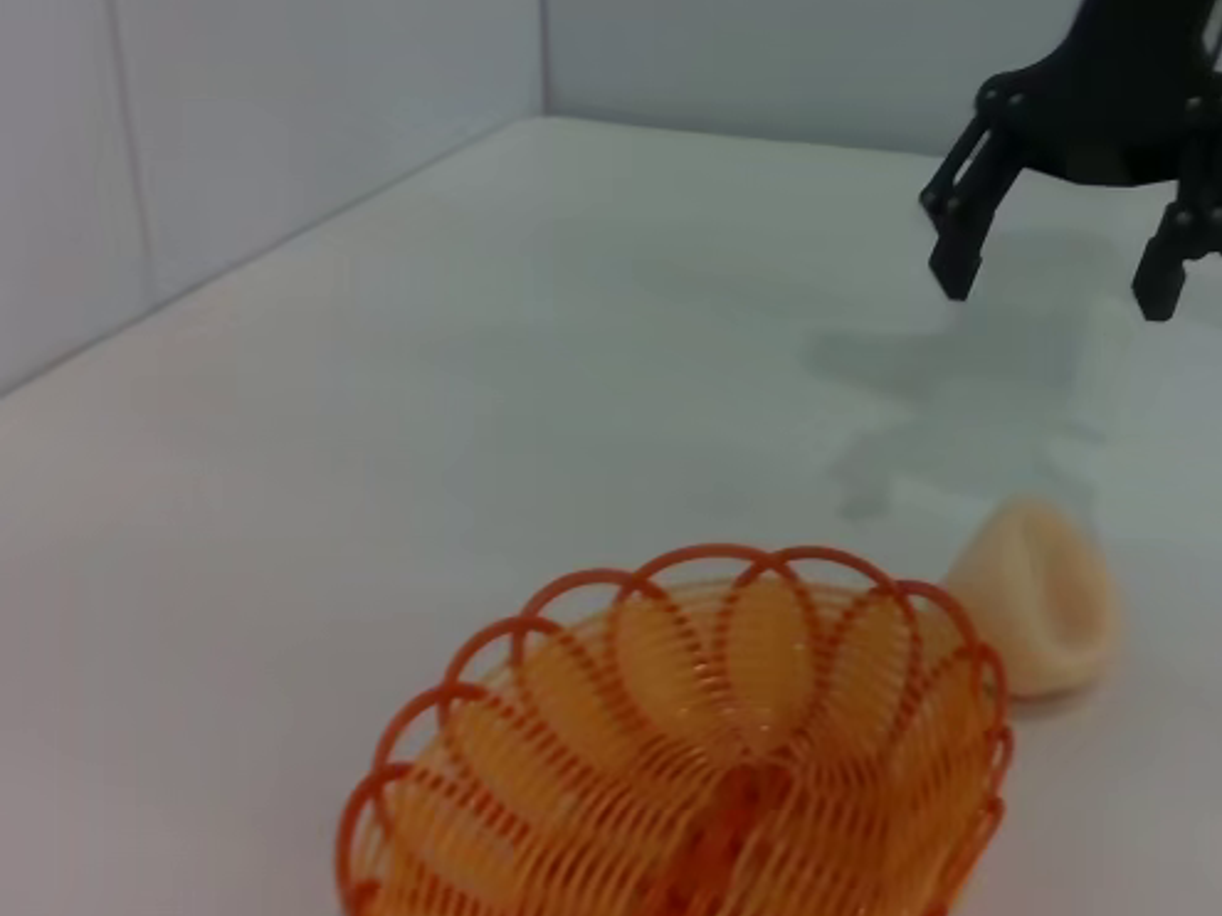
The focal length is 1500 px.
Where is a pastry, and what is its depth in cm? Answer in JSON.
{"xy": [1038, 593], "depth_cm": 41.7}
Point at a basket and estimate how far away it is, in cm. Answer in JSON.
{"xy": [682, 769], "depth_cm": 37.3}
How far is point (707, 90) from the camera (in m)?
0.922
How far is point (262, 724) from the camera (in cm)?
40.9
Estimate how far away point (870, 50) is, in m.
0.884
